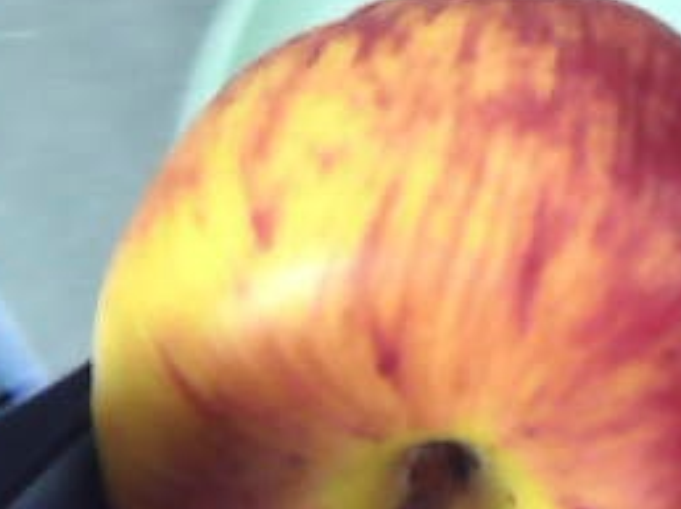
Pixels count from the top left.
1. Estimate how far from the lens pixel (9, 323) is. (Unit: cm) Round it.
31
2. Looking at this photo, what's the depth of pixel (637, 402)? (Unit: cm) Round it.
8
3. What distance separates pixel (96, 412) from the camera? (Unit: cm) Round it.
10
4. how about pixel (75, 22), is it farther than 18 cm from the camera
yes
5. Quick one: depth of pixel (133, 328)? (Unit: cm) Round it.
10
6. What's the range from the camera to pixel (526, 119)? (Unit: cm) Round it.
9
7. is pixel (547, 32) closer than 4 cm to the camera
no
